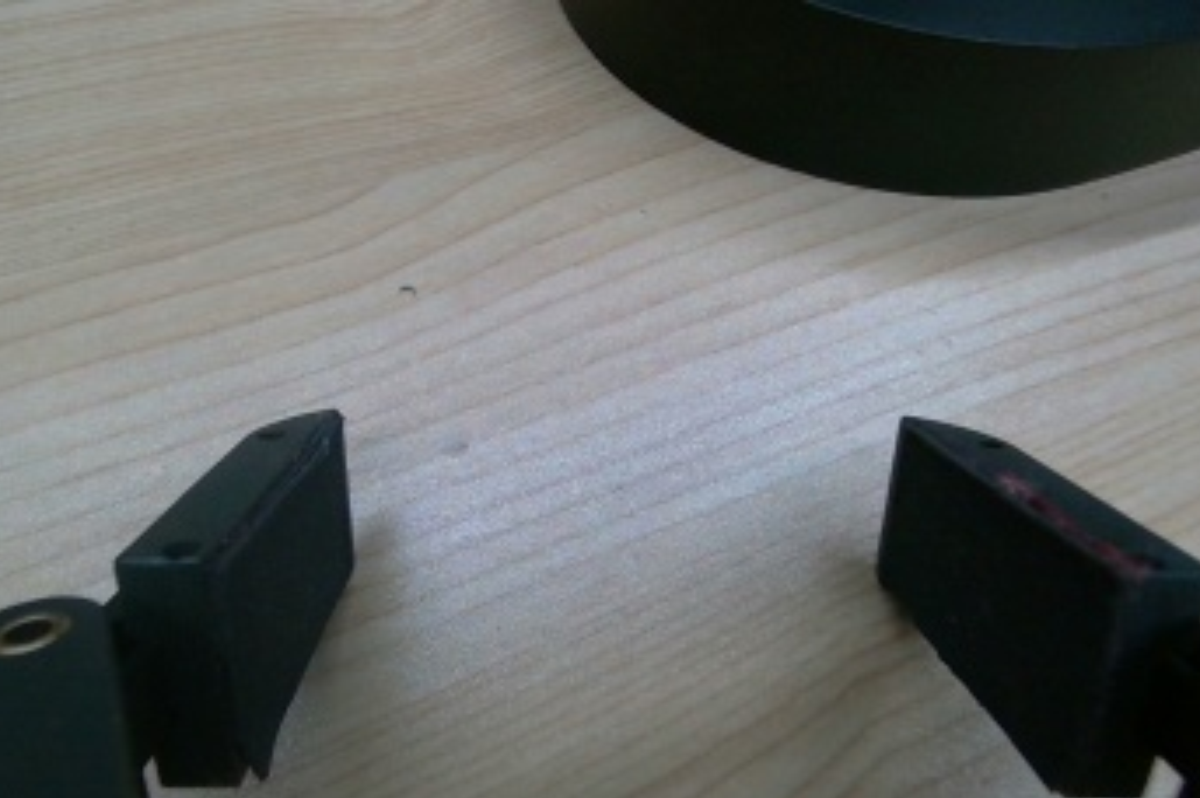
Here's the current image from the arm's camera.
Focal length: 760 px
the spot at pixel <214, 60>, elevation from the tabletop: 0.000 meters
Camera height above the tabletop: 0.109 meters
